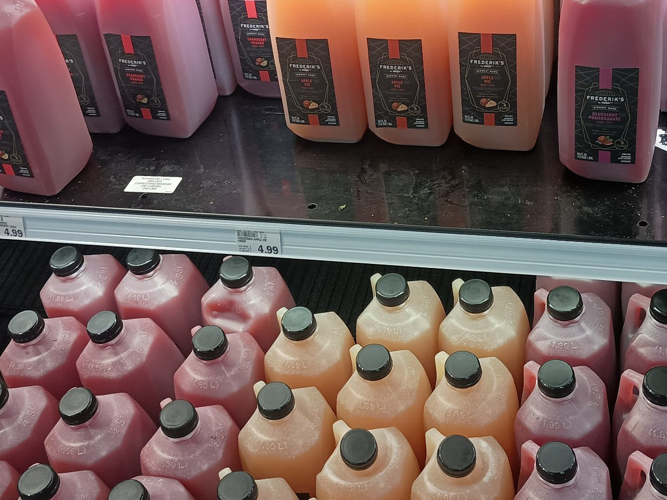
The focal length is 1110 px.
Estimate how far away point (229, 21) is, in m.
1.345
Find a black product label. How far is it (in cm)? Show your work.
Position in the image: (606, 114)
Endpoints: (606, 67), (606, 163)
Size in the image = 163 − 67 = 96 px
Physical size ≈ 9.8 cm
Depth = focal length × physical size ÷ size in the image = 1110 × 9.8 ÷ 96 = 113.3 cm
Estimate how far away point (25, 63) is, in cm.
117.4
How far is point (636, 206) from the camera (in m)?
1.130
